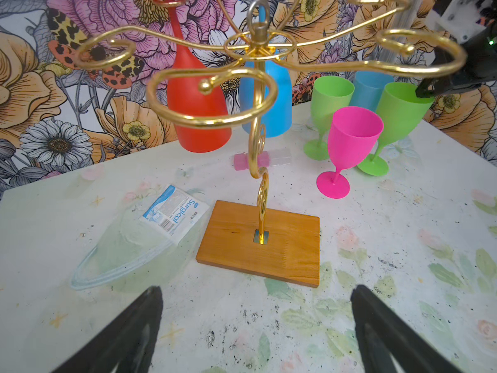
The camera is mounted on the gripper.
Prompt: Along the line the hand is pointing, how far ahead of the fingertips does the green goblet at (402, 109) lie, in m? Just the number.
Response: 0.324

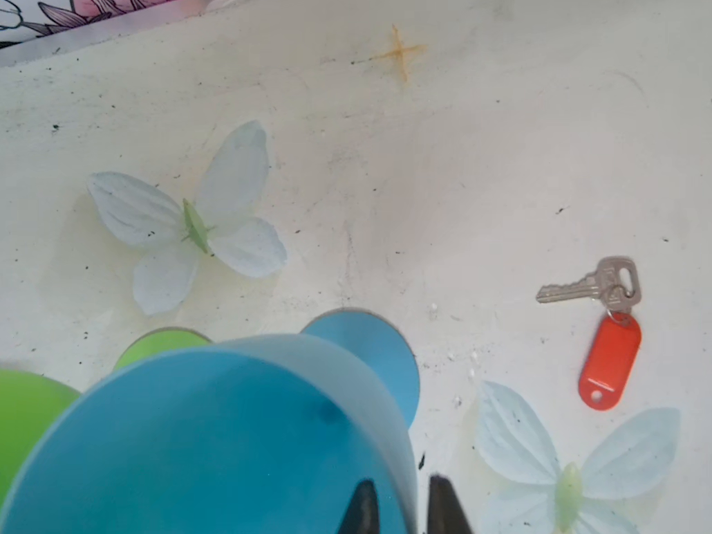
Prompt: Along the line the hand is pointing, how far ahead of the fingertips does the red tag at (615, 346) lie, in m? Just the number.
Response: 0.130

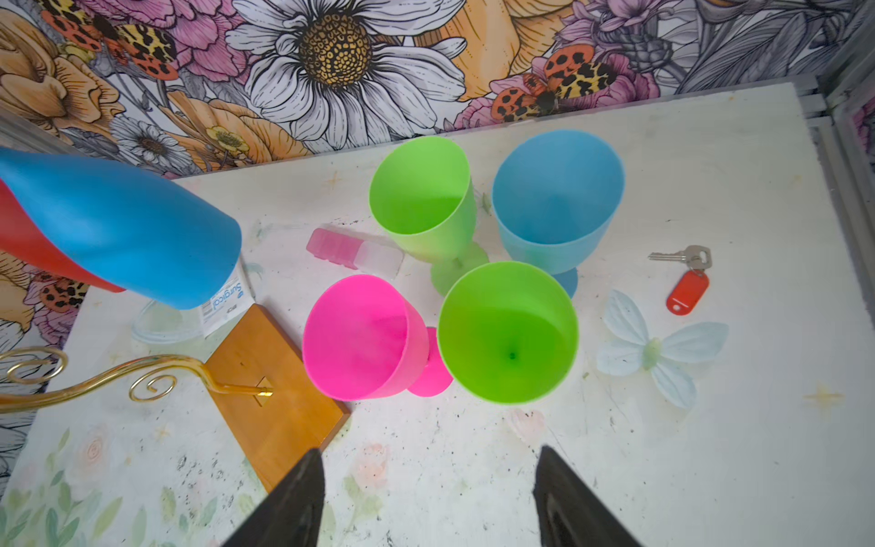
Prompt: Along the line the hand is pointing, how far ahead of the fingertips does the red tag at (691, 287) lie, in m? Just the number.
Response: 0.213

